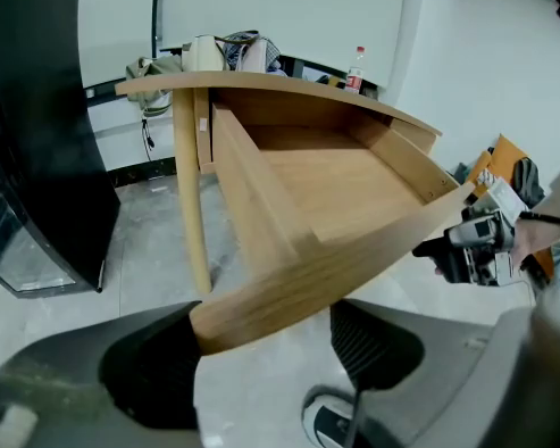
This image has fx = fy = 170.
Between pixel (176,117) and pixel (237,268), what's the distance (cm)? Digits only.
40.5
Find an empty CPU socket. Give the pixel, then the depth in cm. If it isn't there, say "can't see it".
can't see it
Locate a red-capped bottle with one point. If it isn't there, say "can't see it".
(357,68)
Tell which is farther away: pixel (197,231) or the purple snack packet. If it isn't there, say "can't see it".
can't see it
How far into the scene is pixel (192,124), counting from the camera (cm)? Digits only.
19.2
